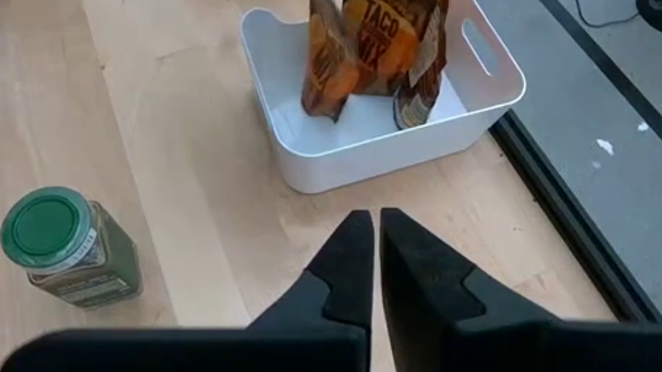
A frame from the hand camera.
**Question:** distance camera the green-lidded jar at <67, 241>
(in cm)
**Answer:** About 24.2 centimeters.

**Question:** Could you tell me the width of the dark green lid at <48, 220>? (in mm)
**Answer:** Looks like 43 millimeters.

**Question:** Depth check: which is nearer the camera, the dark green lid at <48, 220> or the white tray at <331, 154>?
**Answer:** The dark green lid is nearer.

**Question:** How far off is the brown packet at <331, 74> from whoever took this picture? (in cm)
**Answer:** Its depth is about 36.6 centimeters.

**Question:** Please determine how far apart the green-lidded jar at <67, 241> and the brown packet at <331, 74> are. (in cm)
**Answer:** They're about 21.3 centimeters apart.

